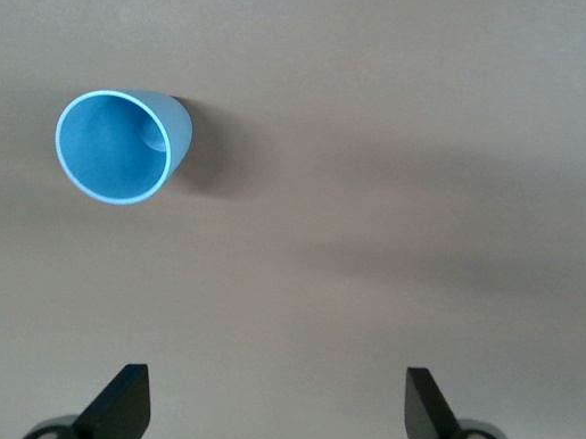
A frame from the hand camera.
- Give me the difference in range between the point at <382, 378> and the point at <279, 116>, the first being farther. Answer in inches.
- About 3.6 in further away.
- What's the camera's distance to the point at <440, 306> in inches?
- It's about 17.6 in away.
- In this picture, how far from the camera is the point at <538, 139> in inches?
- 15.2 in from the camera.
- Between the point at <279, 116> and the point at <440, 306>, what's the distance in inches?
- That's roughly 9.9 in.
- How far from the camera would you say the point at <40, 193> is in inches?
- The camera is 16.8 in from the point at <40, 193>.
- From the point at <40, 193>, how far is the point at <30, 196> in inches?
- Roughly 0.4 in in a straight line.
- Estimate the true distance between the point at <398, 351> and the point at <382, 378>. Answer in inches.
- Roughly 1.5 in in a straight line.
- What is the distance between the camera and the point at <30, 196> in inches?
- Estimated at 16.9 in.
